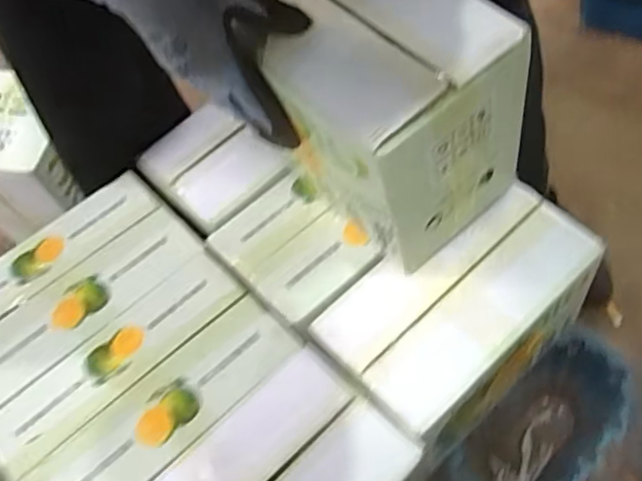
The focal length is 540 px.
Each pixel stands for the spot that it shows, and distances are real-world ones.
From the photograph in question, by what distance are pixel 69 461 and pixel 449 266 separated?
1.239 feet

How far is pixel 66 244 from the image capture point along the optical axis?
622 mm

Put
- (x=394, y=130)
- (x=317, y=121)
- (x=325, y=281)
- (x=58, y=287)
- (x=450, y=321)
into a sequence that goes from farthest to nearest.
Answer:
(x=58, y=287)
(x=325, y=281)
(x=450, y=321)
(x=317, y=121)
(x=394, y=130)

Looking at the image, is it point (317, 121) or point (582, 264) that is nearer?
point (317, 121)

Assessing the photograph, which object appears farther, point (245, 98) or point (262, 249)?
point (262, 249)

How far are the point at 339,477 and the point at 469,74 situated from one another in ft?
1.071

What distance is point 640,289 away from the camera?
792 mm

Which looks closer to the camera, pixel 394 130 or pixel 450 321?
pixel 394 130

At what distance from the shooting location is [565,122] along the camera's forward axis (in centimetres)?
97.5

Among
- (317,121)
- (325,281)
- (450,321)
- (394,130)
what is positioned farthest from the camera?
(325,281)

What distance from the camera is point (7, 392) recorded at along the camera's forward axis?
53.9 centimetres

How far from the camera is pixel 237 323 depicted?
52.8 centimetres

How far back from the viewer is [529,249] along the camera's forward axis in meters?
0.507

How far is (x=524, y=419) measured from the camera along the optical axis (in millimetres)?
699

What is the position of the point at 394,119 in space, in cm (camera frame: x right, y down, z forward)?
(5.2, -8.0, 37.4)

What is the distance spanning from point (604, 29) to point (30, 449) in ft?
3.945

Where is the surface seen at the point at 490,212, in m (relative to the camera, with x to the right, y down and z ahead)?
(0.172, -0.028, 0.530)

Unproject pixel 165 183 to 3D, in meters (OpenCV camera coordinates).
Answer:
(-0.166, -0.058, 0.645)

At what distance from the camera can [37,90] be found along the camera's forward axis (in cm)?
61.0

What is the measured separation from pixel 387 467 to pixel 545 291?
21.8 cm

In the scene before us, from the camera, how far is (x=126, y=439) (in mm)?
482

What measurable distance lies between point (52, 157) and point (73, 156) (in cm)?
19.9

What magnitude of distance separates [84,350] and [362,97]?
0.359 meters
